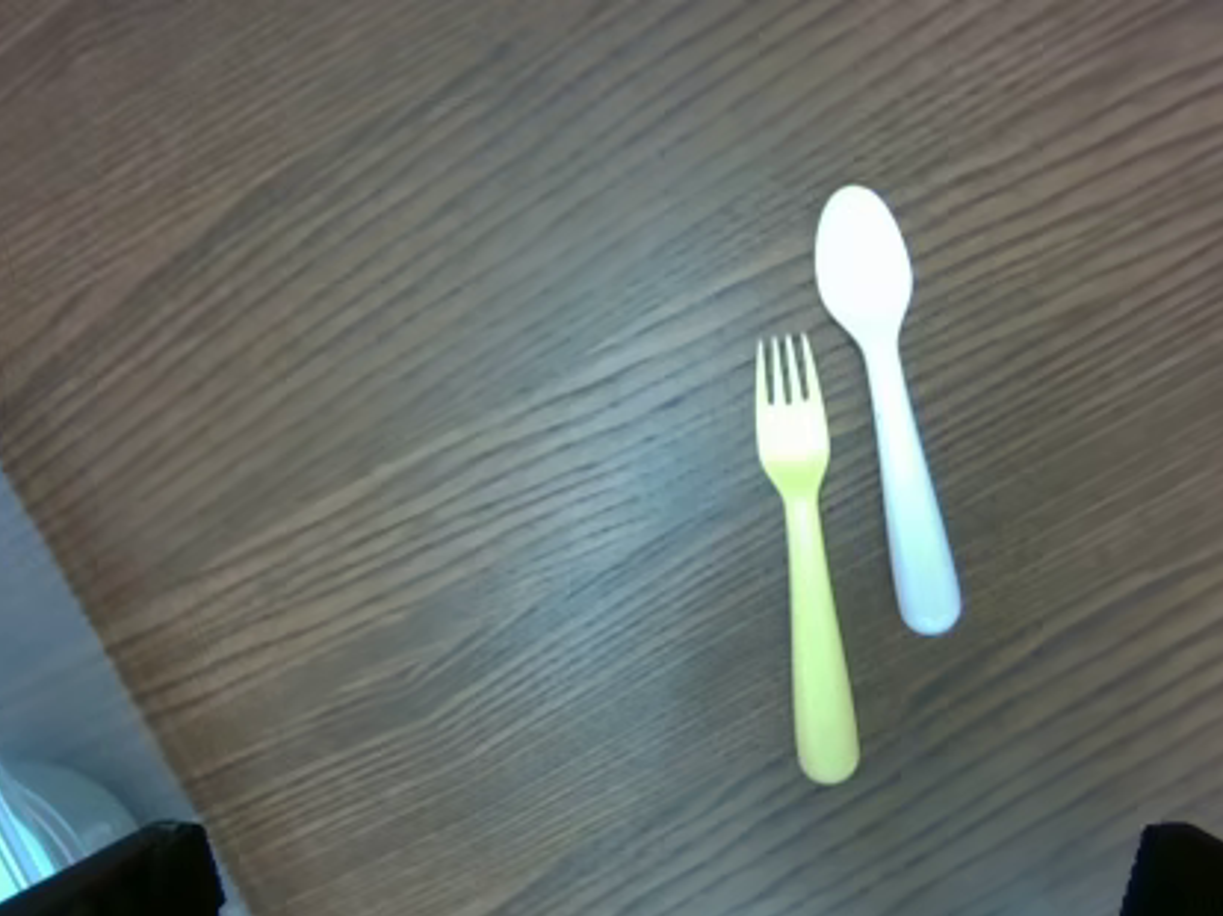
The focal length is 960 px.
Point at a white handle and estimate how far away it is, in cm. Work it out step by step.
Pixel: (917, 533)
Endpoints: (878, 347), (936, 634)
Apparent span = √((936 - 878)² + (634 - 347)²) = 293 px
True span ≈ 10.5 cm
Depth = focal length × true span / apparent span = 960 × 10.5 / 293 = 34.4 cm
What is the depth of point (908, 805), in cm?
35.0
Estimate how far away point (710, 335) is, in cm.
35.5
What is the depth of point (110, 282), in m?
0.376
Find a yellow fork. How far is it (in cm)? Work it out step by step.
Pixel: (793, 424)
Endpoints: (780, 338), (835, 781)
Apparent span = √((835 - 780)² + (781 - 338)²) = 446 px
True span ≈ 16.3 cm
Depth = focal length × true span / apparent span = 960 × 16.3 / 446 = 35.1 cm
